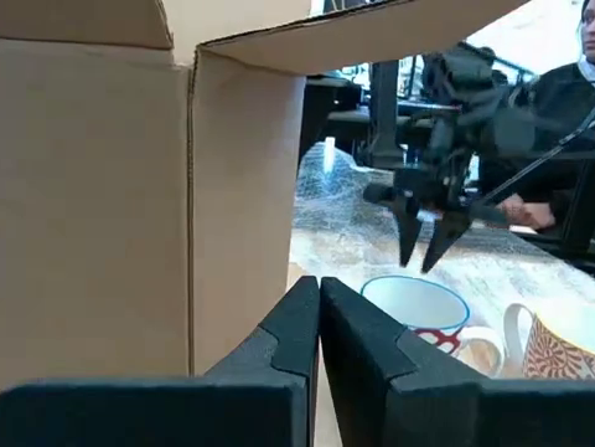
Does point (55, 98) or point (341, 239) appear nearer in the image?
point (55, 98)

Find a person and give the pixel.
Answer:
(549, 114)

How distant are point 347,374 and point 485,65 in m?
0.547

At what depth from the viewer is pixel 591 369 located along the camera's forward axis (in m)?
0.277

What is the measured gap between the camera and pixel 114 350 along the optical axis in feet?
0.592

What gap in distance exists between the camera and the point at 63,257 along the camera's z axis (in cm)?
16.8

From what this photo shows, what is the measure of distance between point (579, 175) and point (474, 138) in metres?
0.350

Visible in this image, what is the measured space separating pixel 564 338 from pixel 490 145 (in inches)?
8.95

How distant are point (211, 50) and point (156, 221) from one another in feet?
0.226

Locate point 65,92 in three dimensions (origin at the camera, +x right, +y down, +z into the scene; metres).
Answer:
(-0.086, -0.048, 0.145)

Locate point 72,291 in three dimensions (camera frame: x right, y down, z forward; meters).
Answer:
(-0.099, 0.030, 0.173)

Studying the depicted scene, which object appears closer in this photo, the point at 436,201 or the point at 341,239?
the point at 436,201

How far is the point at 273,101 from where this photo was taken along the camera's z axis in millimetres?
259

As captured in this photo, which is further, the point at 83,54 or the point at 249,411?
the point at 83,54

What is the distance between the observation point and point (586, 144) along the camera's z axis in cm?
65.3

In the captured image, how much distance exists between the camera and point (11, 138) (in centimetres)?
15.4

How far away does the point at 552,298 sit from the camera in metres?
0.572

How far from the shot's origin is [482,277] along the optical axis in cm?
62.5
